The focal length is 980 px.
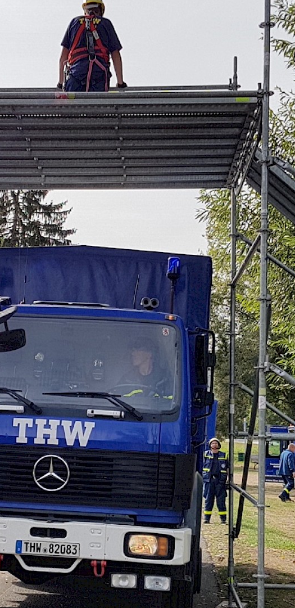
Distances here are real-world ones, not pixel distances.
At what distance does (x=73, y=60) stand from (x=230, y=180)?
176 centimetres

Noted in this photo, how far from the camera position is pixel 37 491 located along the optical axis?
7025 mm

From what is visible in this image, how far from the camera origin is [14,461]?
23.2 ft

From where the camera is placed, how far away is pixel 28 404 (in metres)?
7.18

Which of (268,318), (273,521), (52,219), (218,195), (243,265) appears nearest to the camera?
(268,318)

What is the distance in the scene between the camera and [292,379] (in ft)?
20.1

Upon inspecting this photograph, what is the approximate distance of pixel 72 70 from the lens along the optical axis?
27.7ft

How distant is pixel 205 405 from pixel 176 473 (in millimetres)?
1677

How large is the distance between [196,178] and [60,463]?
3.37 m

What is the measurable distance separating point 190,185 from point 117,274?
1160 mm

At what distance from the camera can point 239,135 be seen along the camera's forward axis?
8.06 metres

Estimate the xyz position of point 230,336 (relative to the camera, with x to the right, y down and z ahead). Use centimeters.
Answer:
(77, 31, 931)

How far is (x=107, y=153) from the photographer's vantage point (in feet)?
27.9

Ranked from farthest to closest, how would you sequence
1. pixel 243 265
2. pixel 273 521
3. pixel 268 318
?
pixel 273 521
pixel 243 265
pixel 268 318

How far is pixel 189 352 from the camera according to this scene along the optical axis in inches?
308

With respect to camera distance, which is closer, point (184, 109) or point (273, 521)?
point (184, 109)

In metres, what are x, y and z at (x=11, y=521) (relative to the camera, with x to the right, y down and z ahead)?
(-0.99, 1.58, 6.96)

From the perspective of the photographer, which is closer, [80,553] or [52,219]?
[80,553]

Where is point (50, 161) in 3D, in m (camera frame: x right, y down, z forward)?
(-0.86, -1.26, 8.78)

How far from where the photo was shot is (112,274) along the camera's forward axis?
8863 millimetres

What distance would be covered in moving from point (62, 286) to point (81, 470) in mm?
2292

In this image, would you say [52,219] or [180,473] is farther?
[52,219]

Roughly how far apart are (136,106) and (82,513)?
303 centimetres
